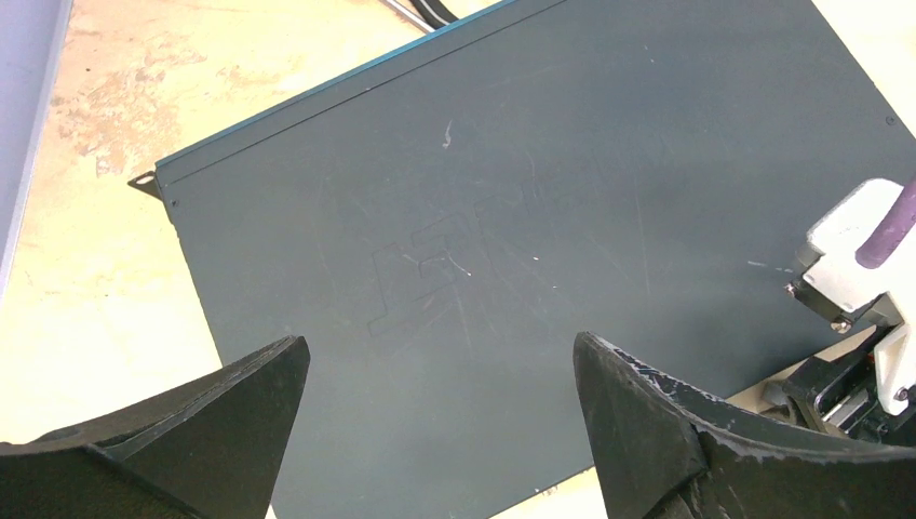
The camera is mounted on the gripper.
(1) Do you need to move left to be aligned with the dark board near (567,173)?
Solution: No.
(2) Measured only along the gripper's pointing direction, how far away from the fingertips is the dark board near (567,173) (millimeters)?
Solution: Around 156 millimeters.
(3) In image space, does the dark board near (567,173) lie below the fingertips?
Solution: No.
